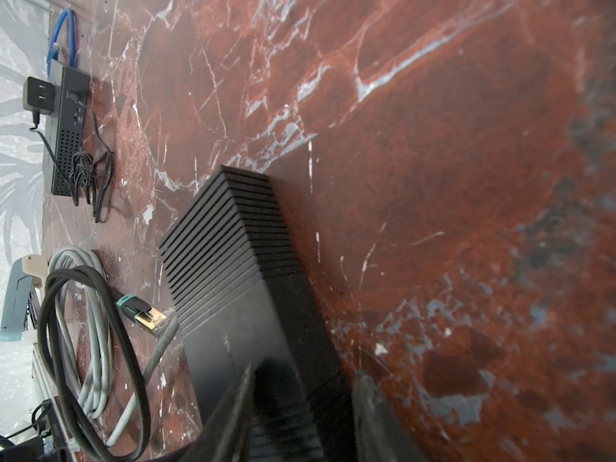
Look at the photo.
The distance from the camera to the point at column 16, row 179 is 0.548 meters.
The Euclidean distance from the point at column 16, row 179 to the point at column 442, row 282 measures 0.834 meters.
Between the point at column 397, row 289 and the point at column 200, row 337, the more distant from the lens is the point at column 200, row 337.
Seen from the camera, the point at column 32, row 169 lies at a depth of 0.565 meters.
In terms of distance to the camera, between the point at column 153, row 108 and the point at column 20, row 101 the larger belongs to the point at column 20, row 101.
The estimated depth of the point at column 442, row 282 from the camera is 0.083 meters.
